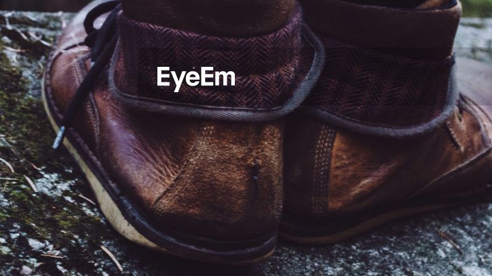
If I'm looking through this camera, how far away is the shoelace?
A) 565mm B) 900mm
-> A)
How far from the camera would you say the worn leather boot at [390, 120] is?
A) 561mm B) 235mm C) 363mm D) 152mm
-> A)
